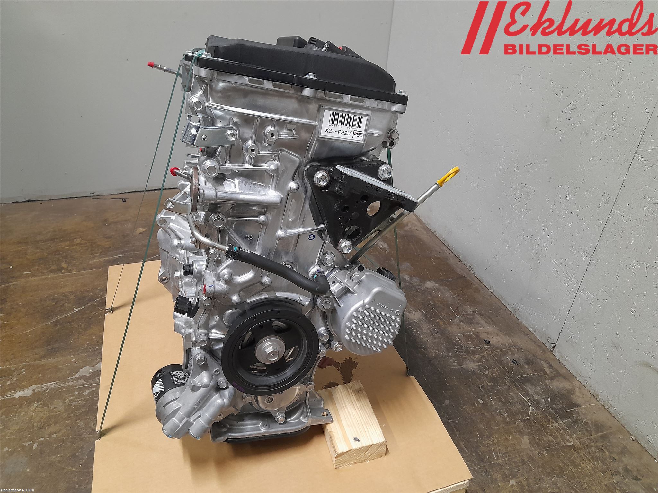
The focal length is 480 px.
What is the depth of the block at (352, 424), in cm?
86.4
